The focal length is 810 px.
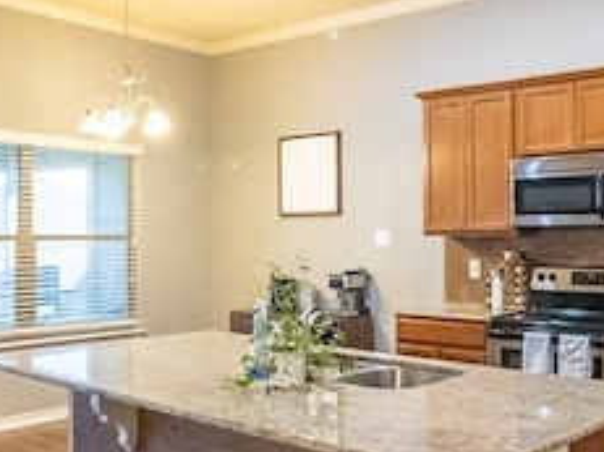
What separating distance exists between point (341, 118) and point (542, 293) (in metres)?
2.04

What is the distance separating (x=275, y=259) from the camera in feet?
20.8

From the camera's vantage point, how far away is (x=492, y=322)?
14.1 feet

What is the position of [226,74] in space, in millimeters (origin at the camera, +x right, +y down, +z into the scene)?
(-607, -1254, 6781)

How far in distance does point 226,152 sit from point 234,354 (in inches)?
152

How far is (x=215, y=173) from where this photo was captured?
22.5 ft

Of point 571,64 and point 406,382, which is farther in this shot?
point 571,64

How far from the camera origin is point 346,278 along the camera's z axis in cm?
565

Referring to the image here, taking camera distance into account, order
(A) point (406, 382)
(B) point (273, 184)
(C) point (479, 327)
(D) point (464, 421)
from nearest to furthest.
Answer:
(D) point (464, 421), (A) point (406, 382), (C) point (479, 327), (B) point (273, 184)

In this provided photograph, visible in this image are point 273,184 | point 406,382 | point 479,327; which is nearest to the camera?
point 406,382

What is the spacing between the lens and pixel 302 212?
20.1 feet

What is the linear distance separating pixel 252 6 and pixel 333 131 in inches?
41.2

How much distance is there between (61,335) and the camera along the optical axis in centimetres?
585

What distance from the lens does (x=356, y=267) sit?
579 centimetres

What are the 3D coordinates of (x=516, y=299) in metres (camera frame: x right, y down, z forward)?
(1.29, 0.44, 4.73)

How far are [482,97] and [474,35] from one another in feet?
2.01

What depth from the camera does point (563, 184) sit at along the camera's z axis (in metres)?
4.31

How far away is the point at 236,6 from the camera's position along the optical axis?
569 cm

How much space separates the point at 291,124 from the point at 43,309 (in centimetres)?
226

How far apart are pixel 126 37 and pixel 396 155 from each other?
2303 mm

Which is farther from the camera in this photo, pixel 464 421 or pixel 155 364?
pixel 155 364

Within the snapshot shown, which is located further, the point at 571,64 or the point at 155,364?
the point at 571,64

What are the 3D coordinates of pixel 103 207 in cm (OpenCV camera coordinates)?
(-148, -13, 621)
